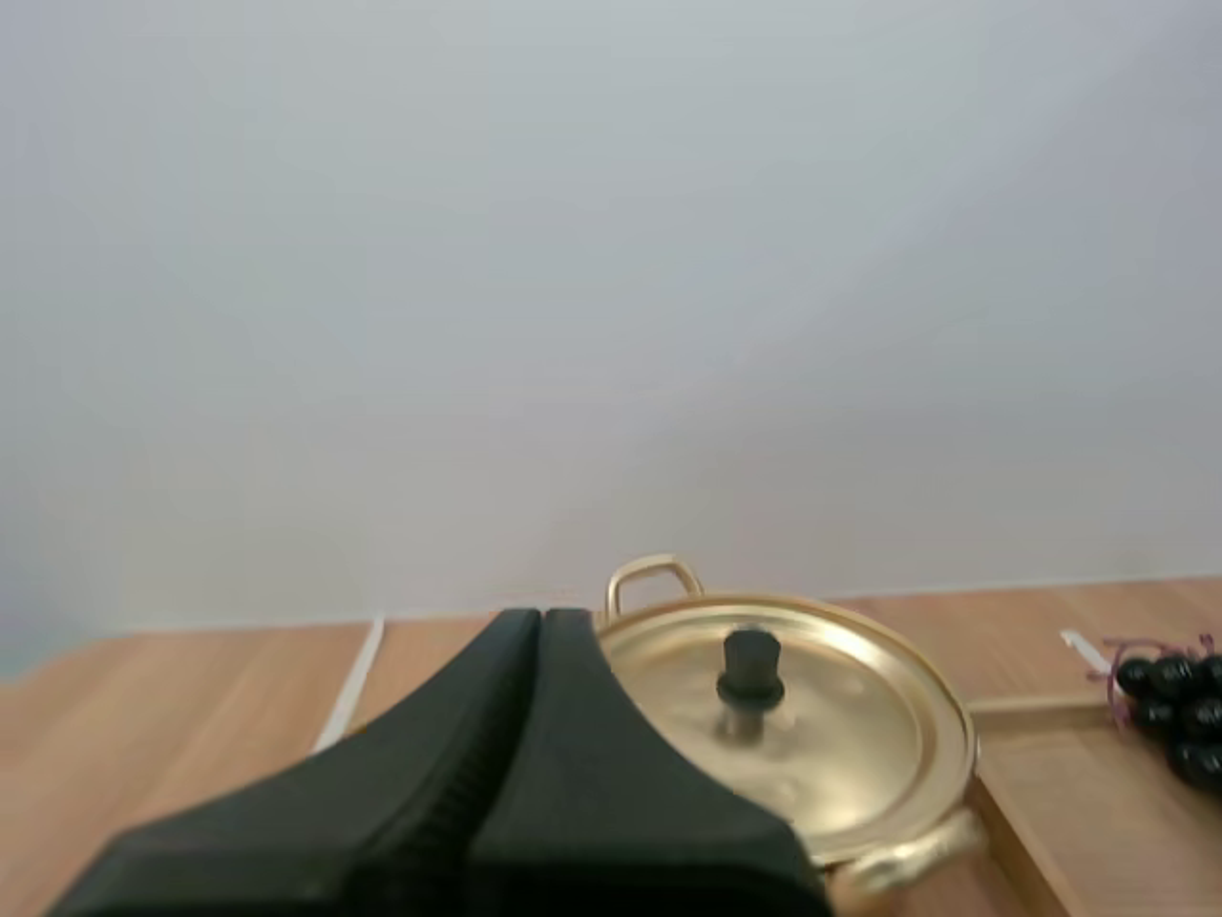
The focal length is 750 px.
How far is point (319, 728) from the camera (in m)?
0.41
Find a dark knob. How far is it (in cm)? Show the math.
Pixel: (749, 686)
Edge pixels: (751, 629), (751, 709)
Size in pixels = 709 - 629 = 80 px
Physical size ≈ 3.1 cm
Depth = focal length · physical size / size in pixels = 750 · 3.1 / 80 = 29.1 cm
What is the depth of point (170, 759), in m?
0.39
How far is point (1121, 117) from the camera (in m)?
0.42
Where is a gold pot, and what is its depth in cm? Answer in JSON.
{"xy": [850, 740], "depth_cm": 28.5}
